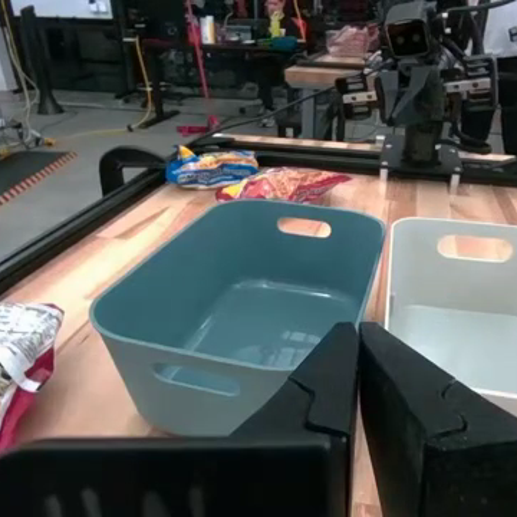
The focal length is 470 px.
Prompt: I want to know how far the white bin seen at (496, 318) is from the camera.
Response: 39.9 centimeters

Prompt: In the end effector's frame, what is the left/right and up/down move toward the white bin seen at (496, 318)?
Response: right 14.6 centimeters, down 12.5 centimeters

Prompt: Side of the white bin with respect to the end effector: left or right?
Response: right

